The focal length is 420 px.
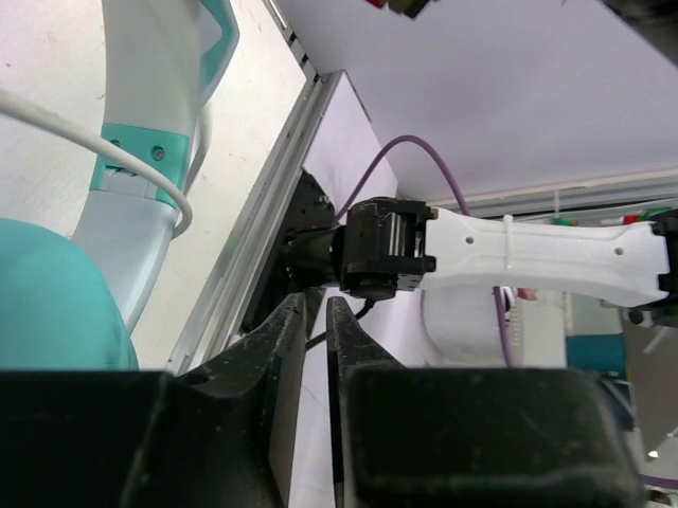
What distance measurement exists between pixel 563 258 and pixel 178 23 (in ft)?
1.090

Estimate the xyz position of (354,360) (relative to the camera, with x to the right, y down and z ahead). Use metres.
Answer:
(0.005, 0.021, 0.087)

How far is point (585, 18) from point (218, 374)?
540 millimetres

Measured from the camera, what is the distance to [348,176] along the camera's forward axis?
0.576 metres

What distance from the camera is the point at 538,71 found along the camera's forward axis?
1.640ft

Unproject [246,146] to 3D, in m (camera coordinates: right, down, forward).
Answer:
(-0.082, -0.108, 0.404)

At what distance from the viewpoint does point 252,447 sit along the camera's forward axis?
63 mm

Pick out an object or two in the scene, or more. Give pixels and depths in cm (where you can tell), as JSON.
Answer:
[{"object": "cable", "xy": [32, 106]}, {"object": "ear cup", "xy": [53, 306]}, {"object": "headband", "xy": [147, 127], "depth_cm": 13.2}]

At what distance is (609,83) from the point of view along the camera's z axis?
1.598ft

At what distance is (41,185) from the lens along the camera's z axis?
242 millimetres

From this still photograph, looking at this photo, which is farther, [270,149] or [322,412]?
[322,412]

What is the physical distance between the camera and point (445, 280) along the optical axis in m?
0.360

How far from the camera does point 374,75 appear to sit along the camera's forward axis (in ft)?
1.850

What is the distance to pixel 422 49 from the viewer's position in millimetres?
517

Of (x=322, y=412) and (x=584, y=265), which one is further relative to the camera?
(x=322, y=412)

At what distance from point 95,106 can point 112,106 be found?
17.7 centimetres

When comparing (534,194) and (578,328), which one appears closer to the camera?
(534,194)

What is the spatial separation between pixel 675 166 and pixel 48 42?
2.307 ft
